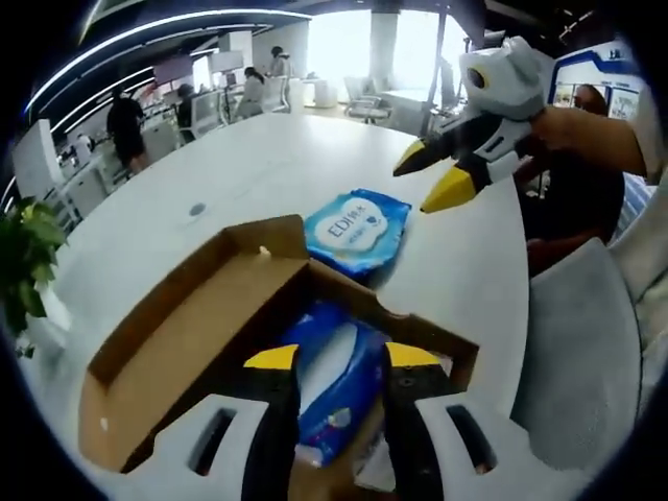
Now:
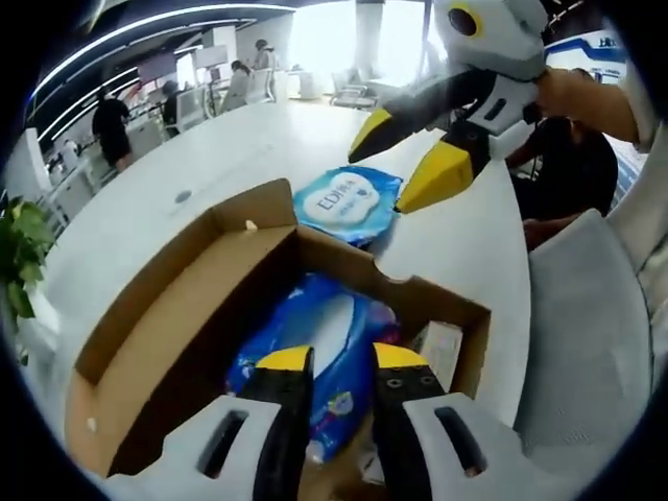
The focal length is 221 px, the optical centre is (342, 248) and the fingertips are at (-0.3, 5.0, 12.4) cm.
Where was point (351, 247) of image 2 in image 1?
[356, 284]
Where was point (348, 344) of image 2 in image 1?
[349, 369]
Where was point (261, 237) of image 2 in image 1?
[274, 268]
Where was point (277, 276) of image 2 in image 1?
[288, 304]
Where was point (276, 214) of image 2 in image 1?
[288, 247]
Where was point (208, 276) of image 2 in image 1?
[223, 295]
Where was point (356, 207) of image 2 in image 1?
[365, 234]
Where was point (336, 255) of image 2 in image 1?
[343, 289]
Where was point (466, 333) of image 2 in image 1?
[455, 363]
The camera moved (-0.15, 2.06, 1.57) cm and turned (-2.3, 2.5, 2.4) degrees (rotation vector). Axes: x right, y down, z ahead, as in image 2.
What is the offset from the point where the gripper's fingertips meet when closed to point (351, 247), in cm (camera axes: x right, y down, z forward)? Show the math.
Match in image 1: (356, 284)
Lens distortion: small
Without the rotation = (356, 284) rotated by (2.3, -2.5, -2.4) degrees = (348, 274)
Disparity in y = 274 - 247 = 27 px
Pixels from centre = 274 - 248 = 26 px
Depth = (focal length · move down - pixels from centre · move ahead) / disparity = (221 · 2.06 - 26 · 1.57) / 27 = (455.26 - 40.82) / 27 = 414.44 / 27 = 15.3 cm
Right of the camera = (x - centre x) · depth / focal length = (351 - 342) · 15.3 / 221 = 0.6 cm
Down from the camera = (y - centre y) · depth / focal length = (247 - 248) · 15.3 / 221 = -0.1 cm
From the fingertips = (right, down, depth) - fingertips = (0.6, -0.1, 15.3) - (-0.3, 5.0, 12.4) = (0.9, -5.1, 2.9) cm
Would closing now pinch that exact spot? no
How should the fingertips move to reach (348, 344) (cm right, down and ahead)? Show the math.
Match in image 1: (349, 369)
Lens distortion: too large to triangulate
Depth by eye ≈ 13.0 cm
Right of the camera ≈ 0.4 cm
Down from the camera ≈ 6.0 cm
From the fingertips = (right, down, depth) - fingertips = (0.4, 6.0, 13.0) - (-0.3, 5.0, 12.4) = (0.7, 1.0, 0.6) cm
Would closing now pinch that exact spot? maybe
